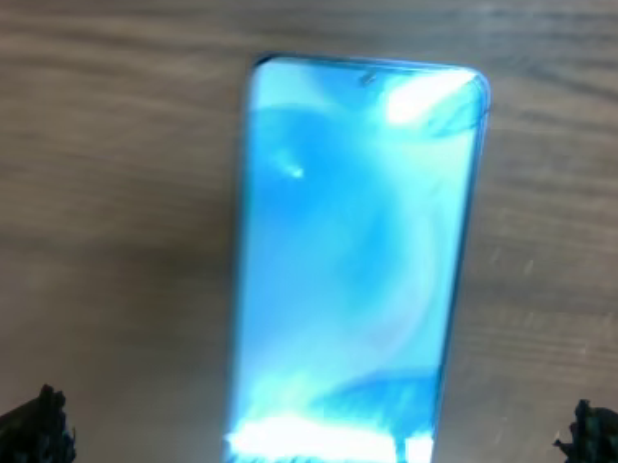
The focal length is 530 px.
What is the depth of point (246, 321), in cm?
18.3
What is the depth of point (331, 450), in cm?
19.2
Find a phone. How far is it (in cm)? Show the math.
Position in the image: (365, 126)
Edges: (237, 270), (455, 290)
Span in pixels = √((455 - 237)² + (290 - 270)²) = 219 px
Real span ≈ 7.4 cm
Depth = focal length · real span / span in pixels = 530 · 7.4 / 219 = 17.9 cm
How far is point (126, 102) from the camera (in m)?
0.175
